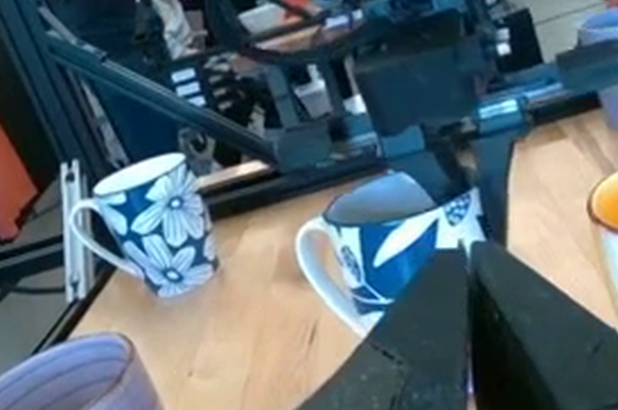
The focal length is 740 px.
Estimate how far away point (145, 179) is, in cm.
60.1
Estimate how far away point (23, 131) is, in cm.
374.7
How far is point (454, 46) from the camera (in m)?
0.300
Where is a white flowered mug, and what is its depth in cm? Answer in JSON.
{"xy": [145, 199], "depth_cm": 59.6}
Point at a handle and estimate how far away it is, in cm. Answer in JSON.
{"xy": [84, 203], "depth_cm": 60.7}
